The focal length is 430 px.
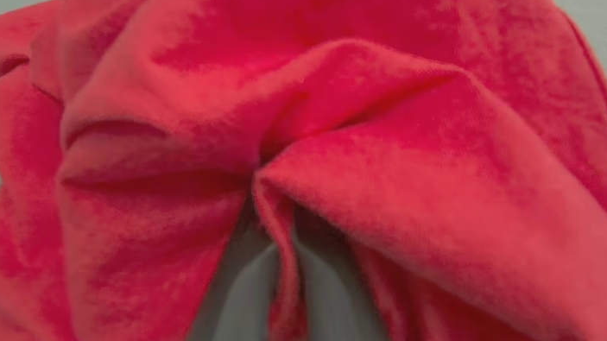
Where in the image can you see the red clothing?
(323, 88)

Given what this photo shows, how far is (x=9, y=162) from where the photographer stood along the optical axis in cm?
11.9

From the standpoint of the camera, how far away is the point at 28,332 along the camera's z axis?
4.01 inches

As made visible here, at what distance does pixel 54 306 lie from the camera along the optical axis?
0.341 ft

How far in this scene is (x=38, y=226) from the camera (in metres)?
0.114

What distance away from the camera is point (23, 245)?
11.2 cm
